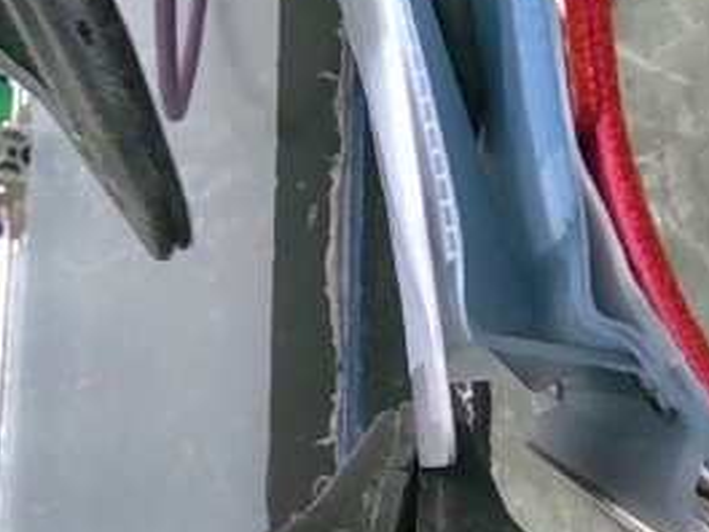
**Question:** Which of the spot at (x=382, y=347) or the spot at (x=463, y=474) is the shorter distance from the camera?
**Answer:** the spot at (x=463, y=474)

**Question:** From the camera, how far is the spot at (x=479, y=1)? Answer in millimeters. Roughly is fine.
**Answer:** 128mm

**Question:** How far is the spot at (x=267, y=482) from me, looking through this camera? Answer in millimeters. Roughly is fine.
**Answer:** 400mm

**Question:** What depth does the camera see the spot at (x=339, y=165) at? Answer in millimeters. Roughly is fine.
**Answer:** 377mm

